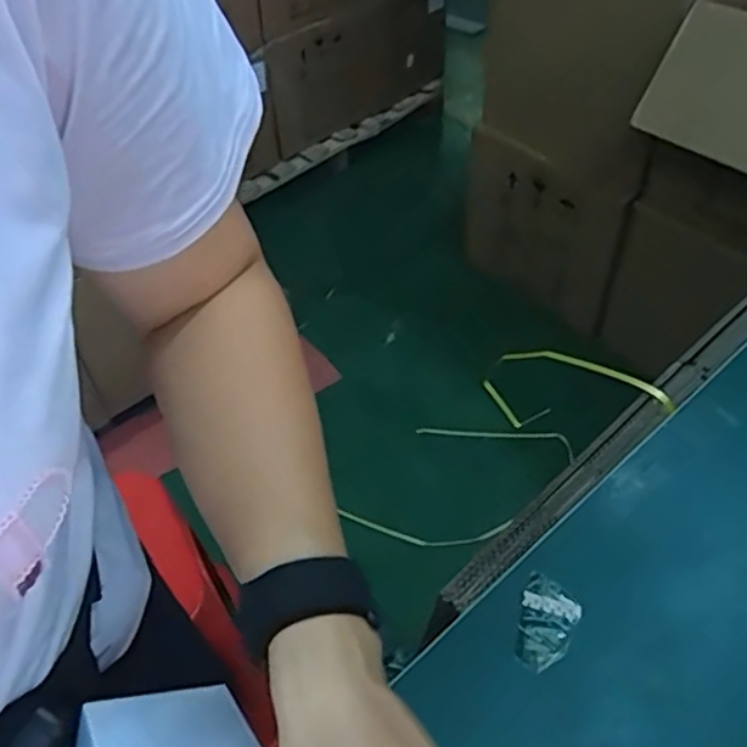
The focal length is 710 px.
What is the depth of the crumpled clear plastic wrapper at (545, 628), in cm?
54.8
